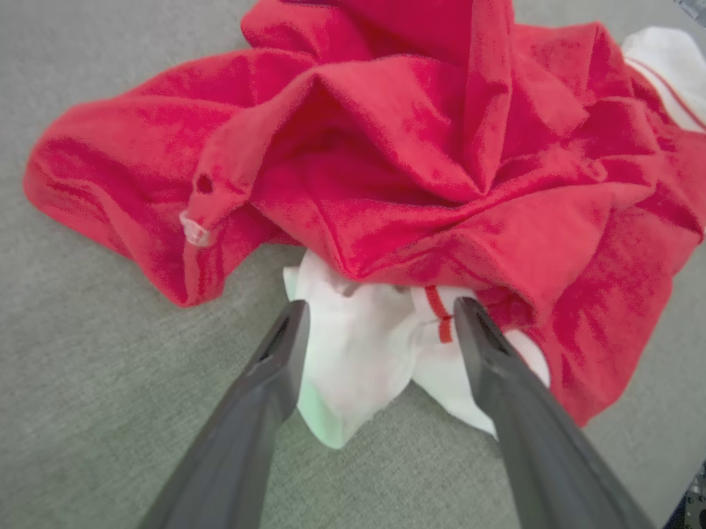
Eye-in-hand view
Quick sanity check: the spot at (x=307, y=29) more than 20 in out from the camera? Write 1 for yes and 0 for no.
0
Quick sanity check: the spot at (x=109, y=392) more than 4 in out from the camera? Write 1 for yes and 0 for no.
1
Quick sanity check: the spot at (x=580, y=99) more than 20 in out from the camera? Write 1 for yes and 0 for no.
0
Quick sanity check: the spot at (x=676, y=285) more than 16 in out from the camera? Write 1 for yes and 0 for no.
0
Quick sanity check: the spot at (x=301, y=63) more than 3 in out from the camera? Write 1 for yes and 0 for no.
1
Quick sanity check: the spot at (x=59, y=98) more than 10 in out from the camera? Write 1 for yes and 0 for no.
0
